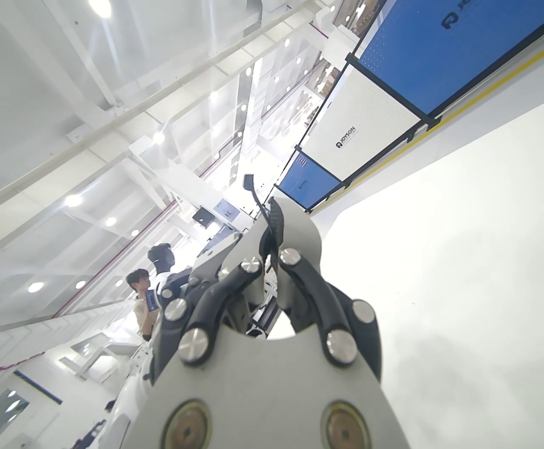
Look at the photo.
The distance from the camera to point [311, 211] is 164.8 in.
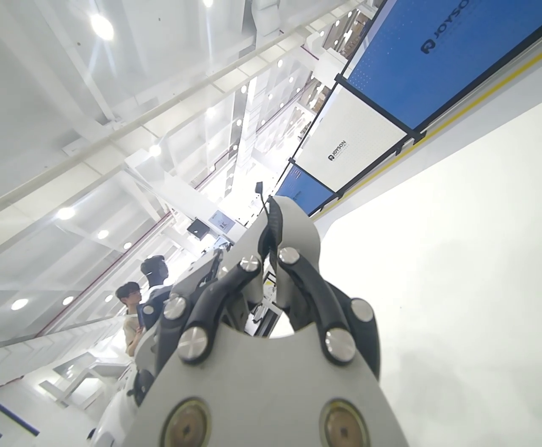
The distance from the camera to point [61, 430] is 163.4 in.
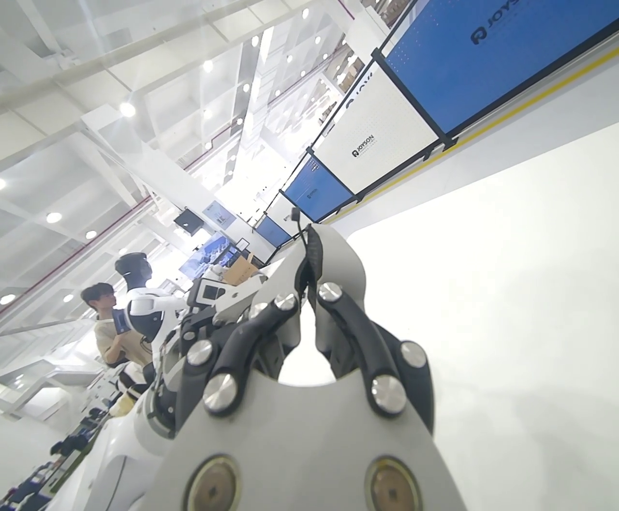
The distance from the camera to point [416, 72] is 75.0 in.
